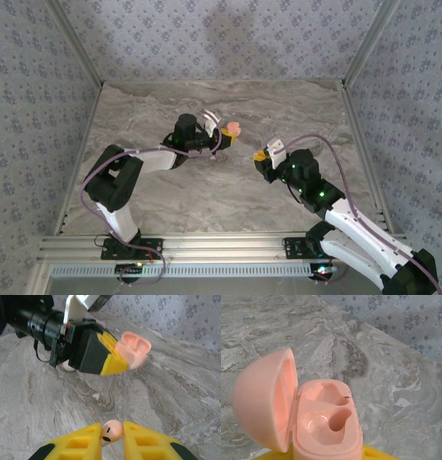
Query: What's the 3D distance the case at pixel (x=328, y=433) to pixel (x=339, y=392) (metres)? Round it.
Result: approx. 0.02 meters
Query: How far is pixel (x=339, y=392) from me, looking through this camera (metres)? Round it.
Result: approx. 0.09 meters
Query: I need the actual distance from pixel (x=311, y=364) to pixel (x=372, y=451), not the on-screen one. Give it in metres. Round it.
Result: approx. 0.30 meters
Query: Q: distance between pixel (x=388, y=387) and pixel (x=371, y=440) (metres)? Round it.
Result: approx. 0.13 meters
